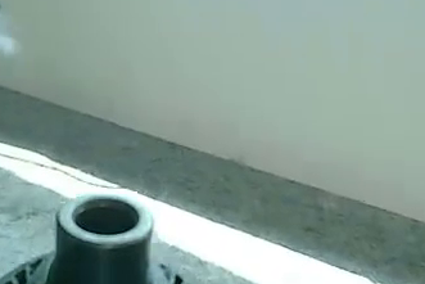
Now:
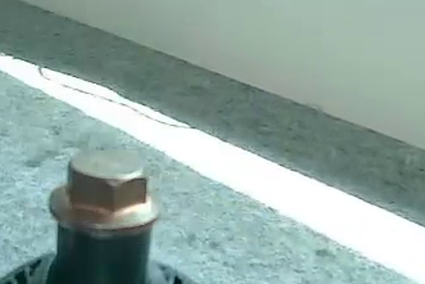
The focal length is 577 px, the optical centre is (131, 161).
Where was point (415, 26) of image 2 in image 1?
[321, 83]
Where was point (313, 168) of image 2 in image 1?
[239, 220]
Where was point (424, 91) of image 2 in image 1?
[335, 142]
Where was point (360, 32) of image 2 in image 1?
[273, 90]
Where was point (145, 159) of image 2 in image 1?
hidden
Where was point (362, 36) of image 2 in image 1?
[275, 94]
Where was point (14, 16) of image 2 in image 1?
out of view
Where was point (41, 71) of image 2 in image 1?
out of view
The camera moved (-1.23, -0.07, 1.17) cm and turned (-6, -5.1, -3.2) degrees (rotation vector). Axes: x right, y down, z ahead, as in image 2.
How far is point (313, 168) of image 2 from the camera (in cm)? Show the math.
Same point in image 1: (239, 220)
Lens distortion: small
With the camera's turn undone = (239, 220) rotated by (6, 5.1, 3.2) degrees = (291, 167)
Shift in x = 291 - 313 = -22 px
Pixels from centre = 291 - 131 = 160 px
Depth = (focal length · move right - pixels from centre · move ahead) / shift = (577 · (-1.23) - 160 · 1.17) / (-22) = (-709.71 - 187.2) / (-22) = -896.91 / (-22) = 40.8 cm
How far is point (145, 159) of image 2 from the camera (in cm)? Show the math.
Same point in image 1: hidden, so can't triangulate
Depth ≈ 40.0 cm
